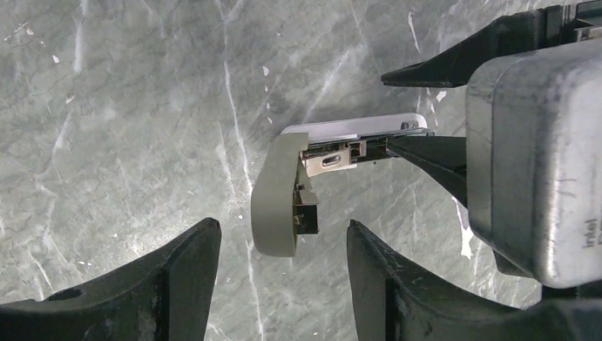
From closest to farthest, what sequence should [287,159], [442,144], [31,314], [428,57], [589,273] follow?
[31,314] < [589,273] < [287,159] < [442,144] < [428,57]

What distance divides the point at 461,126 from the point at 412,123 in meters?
0.05

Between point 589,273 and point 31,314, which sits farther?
point 589,273

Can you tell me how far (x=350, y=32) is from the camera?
237mm

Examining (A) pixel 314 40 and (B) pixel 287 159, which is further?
(A) pixel 314 40

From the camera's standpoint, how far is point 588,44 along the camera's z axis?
0.07 m

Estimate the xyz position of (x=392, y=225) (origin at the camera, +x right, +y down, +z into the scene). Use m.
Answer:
(0.071, 0.043, 0.293)

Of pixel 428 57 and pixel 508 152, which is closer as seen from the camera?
pixel 508 152

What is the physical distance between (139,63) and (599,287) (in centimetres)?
21.5

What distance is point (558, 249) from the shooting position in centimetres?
6.5

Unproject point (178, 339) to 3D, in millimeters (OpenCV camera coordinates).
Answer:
(-32, 44, 95)

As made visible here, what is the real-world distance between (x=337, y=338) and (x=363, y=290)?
0.23 metres

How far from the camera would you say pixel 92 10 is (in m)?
0.19

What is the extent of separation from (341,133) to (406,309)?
195 mm

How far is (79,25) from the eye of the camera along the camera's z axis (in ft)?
0.63

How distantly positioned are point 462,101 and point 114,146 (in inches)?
9.34

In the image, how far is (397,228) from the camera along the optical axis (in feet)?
0.97

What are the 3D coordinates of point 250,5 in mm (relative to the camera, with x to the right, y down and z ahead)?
(-29, -93, 215)

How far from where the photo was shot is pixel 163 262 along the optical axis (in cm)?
9.5

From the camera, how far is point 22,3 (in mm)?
183

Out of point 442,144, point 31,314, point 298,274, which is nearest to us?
point 31,314

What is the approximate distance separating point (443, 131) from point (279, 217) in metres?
0.19

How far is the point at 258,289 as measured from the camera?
0.901ft
